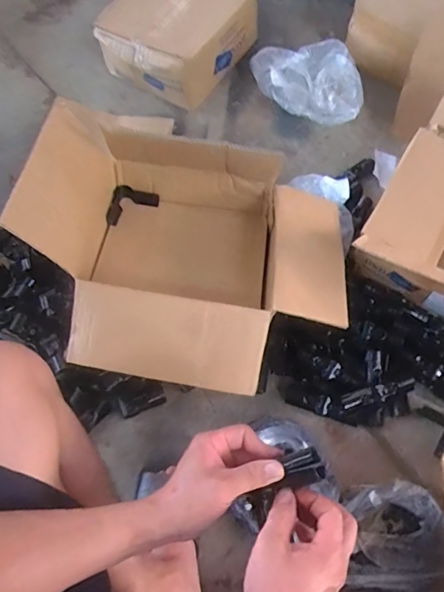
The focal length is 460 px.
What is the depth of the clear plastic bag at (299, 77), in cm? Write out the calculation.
Endpoints: (255, 80), (361, 81)
True size ≈ 24.2 cm
Size in pixels = √((361 − 255)² + (81 − 80)²) = 106 px
Depth = focal length × true size ÷ size in pixels = 460 × 24.2 ÷ 106 = 105.0 cm
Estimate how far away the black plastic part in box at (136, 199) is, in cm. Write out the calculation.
Endpoints: (106, 218), (158, 195)
True size ≈ 11.2 cm
Size in pixels = √((158 − 106)² + (218 − 195)²) = 57 px
Depth = focal length × true size ÷ size in pixels = 460 × 11.2 ÷ 57 = 90.4 cm
